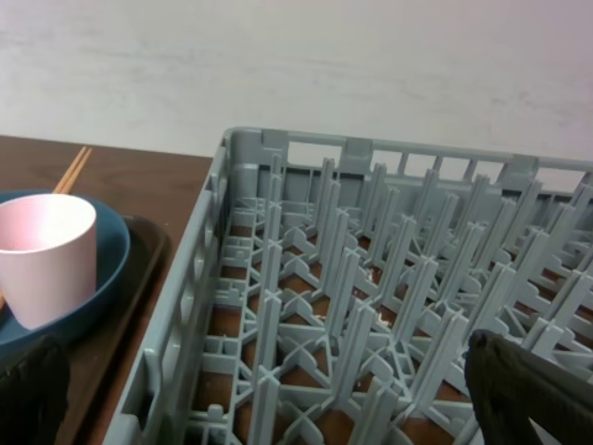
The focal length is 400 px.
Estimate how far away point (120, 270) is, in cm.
30.0
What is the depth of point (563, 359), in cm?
30.2
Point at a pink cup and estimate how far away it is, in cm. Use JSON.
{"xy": [35, 236], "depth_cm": 30.5}
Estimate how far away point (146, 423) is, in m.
0.169
